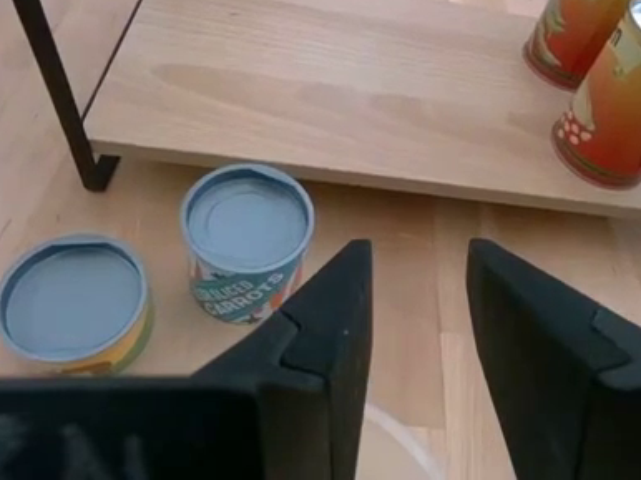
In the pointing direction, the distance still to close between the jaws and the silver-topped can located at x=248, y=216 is 6 inches.
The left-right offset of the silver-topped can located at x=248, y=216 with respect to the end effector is 3 inches to the left.
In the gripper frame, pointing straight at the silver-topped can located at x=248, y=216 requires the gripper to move down.
